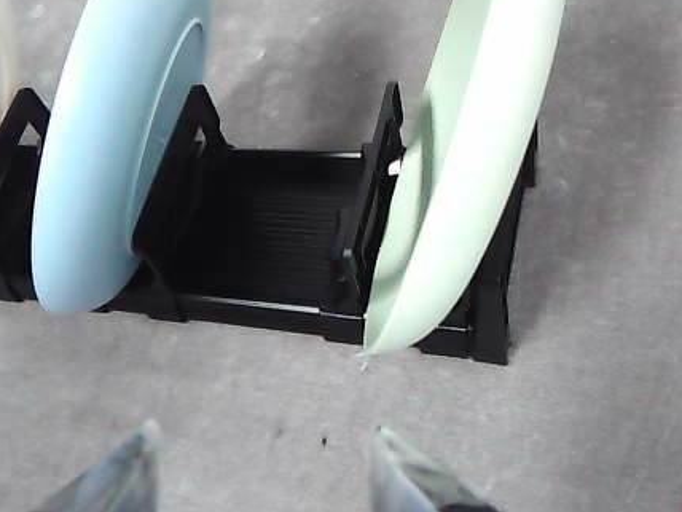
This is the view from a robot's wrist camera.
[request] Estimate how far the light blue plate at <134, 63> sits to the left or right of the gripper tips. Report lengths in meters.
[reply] 0.050 meters to the left, roughly.
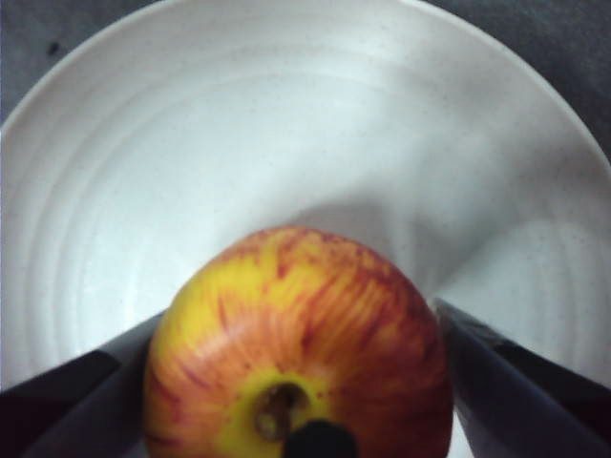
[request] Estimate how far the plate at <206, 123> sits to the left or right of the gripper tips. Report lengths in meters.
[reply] 0.035 meters to the left, roughly.
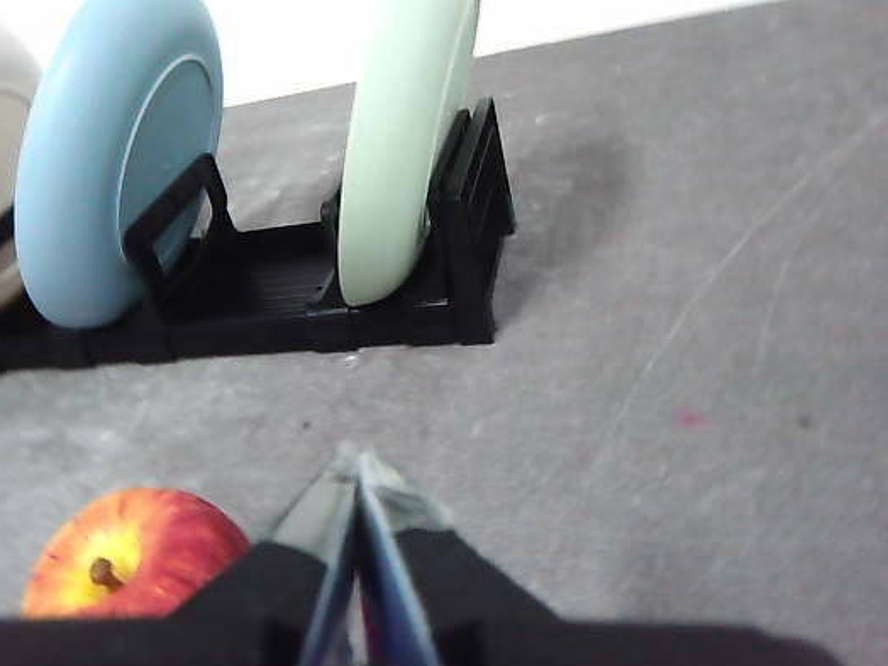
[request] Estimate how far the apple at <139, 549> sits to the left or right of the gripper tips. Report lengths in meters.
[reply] 0.066 meters to the left, roughly.
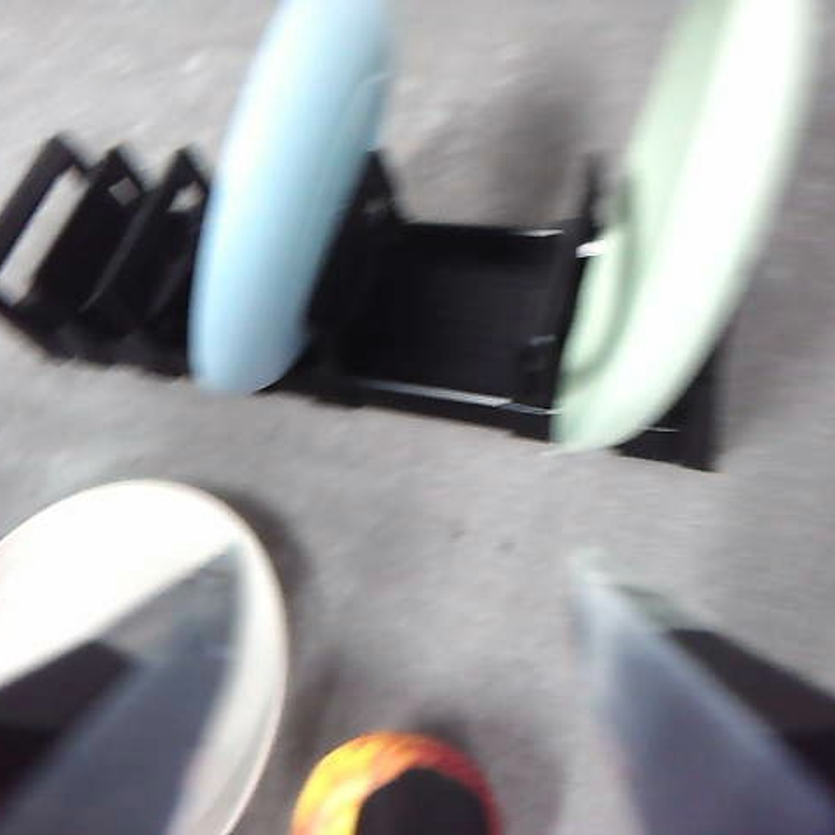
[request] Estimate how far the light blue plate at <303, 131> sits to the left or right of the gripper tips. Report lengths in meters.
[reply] 0.036 meters to the left, roughly.
